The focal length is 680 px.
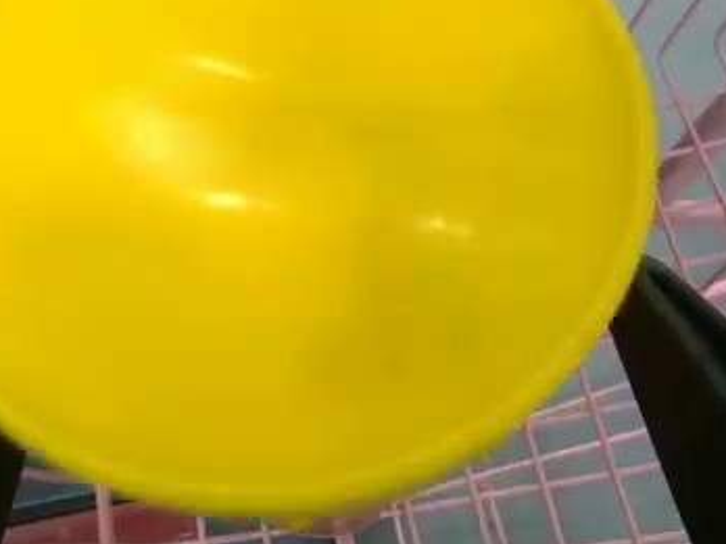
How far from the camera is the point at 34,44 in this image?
7.1cm

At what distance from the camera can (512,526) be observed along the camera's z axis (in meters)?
0.744

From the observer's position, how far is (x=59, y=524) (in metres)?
0.363

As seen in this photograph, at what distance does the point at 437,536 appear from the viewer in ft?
2.426

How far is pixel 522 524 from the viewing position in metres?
0.743
